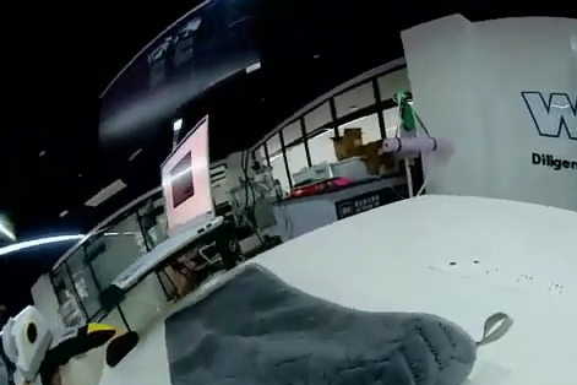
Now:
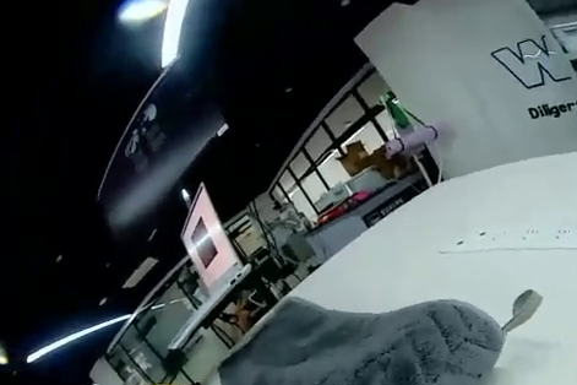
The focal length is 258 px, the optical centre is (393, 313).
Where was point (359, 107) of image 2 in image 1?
[372, 96]
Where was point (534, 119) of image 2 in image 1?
[534, 164]
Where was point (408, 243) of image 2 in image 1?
[392, 246]
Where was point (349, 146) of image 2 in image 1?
[347, 130]
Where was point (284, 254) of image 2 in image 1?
[246, 215]
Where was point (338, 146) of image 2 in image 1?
[335, 126]
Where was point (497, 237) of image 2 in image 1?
[491, 271]
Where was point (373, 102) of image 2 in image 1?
[387, 96]
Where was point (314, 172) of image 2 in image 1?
[302, 144]
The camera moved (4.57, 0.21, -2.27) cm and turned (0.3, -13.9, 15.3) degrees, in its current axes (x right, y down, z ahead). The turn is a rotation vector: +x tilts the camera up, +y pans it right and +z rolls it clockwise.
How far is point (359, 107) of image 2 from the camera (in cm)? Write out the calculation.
Same point in image 1: (372, 96)
Lens distortion: too large to triangulate
Depth ≈ 296.1 cm
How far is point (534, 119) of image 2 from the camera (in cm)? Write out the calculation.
Same point in image 1: (534, 164)
Lens distortion: too large to triangulate
Depth ≈ 160.2 cm
